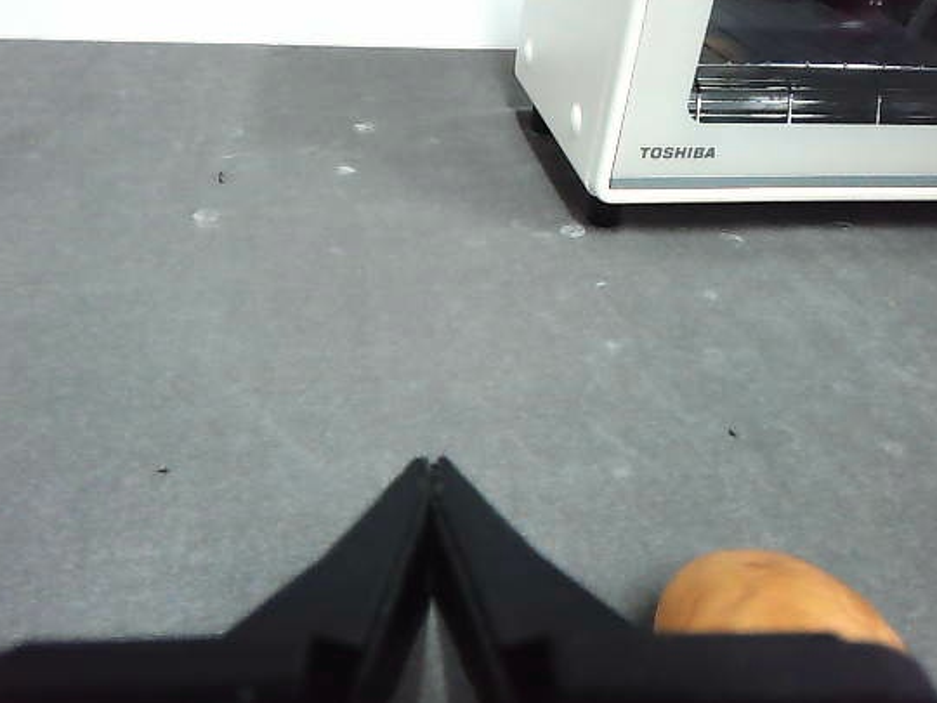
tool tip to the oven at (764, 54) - 0.349 m.
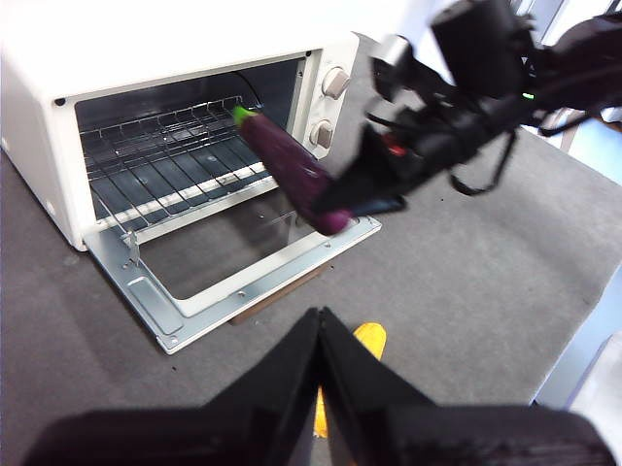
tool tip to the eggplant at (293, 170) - 0.289 m.
